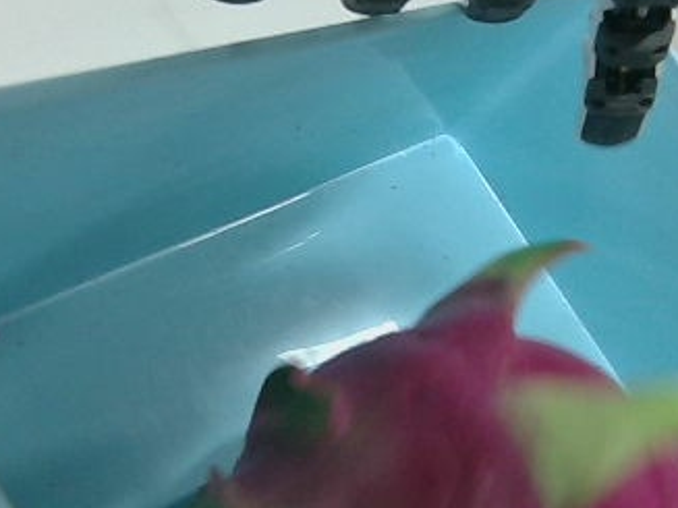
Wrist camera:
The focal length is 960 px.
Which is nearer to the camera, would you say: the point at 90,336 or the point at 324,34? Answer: the point at 324,34
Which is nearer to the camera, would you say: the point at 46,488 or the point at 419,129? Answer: the point at 46,488
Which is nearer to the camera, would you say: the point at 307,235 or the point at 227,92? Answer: the point at 227,92
